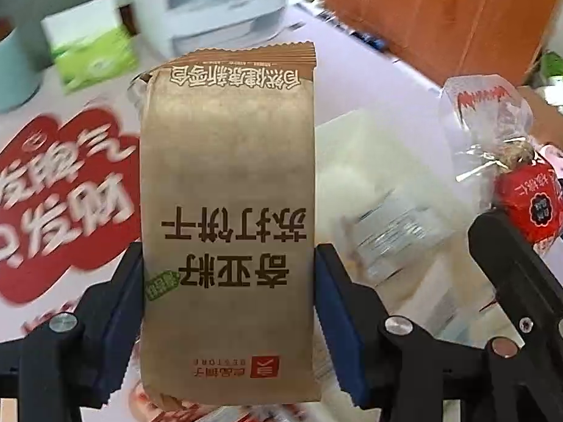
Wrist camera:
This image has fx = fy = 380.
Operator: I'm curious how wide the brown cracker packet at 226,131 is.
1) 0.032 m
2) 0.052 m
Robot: 2)
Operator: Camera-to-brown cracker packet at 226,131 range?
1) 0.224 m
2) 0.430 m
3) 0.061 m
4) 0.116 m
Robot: 4)
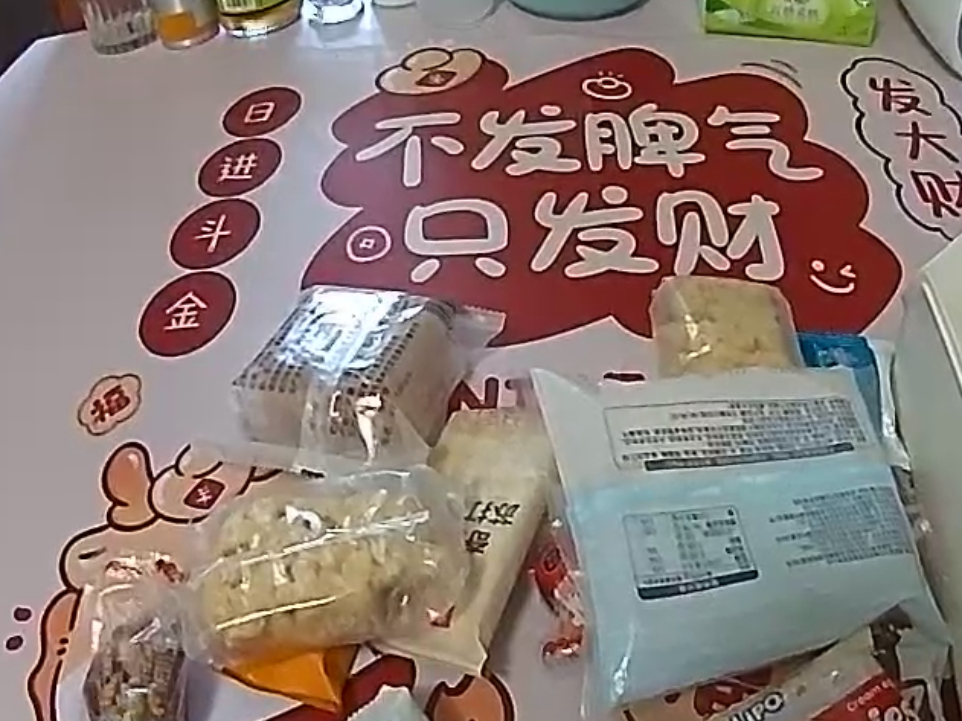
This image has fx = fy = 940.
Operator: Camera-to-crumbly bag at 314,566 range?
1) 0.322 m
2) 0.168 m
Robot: 1)
